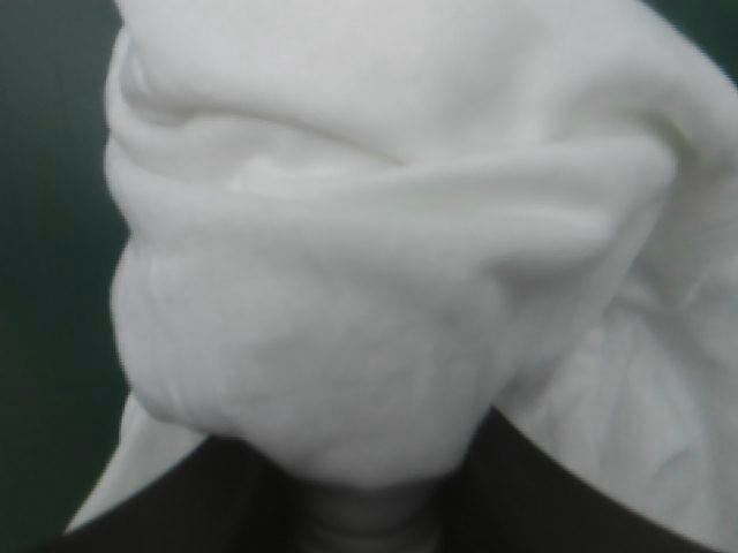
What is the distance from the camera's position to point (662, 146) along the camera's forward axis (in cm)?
11.5

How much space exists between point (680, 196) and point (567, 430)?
55 mm

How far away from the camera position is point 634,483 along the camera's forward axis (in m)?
0.13

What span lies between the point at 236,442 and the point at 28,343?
8.1cm

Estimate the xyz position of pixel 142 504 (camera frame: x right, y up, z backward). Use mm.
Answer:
(-26, -30, -68)

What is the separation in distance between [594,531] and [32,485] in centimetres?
13.4

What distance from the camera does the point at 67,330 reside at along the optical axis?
13.6cm

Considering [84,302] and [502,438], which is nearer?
[502,438]

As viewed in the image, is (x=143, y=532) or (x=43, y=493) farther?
(x=43, y=493)

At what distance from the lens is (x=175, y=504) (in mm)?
68

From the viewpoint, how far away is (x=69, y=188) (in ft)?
0.43

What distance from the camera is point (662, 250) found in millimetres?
124

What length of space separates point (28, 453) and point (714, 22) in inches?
7.47

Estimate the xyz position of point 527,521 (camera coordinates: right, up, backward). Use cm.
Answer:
(1.8, -3.0, -6.4)

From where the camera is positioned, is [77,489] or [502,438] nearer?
[502,438]

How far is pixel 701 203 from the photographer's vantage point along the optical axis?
11.9 cm

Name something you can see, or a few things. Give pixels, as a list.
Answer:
- T-shirt (391, 230)

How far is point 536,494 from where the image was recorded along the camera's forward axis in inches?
2.76
